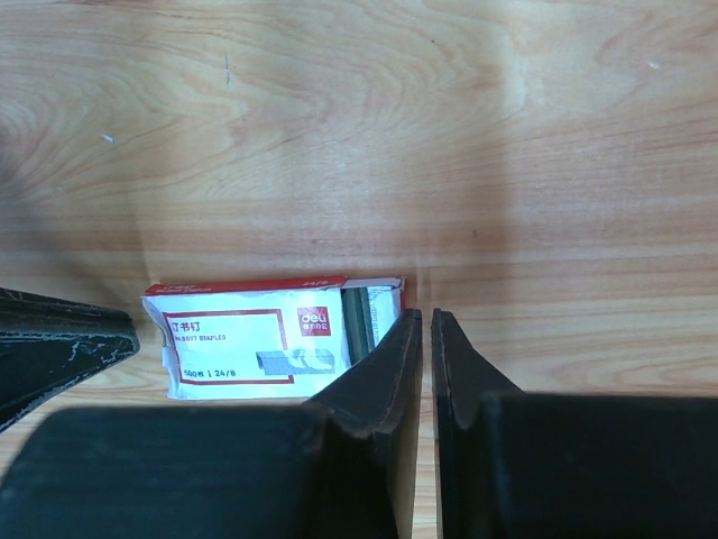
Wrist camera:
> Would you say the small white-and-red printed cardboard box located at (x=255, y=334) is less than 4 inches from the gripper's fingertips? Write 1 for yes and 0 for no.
1
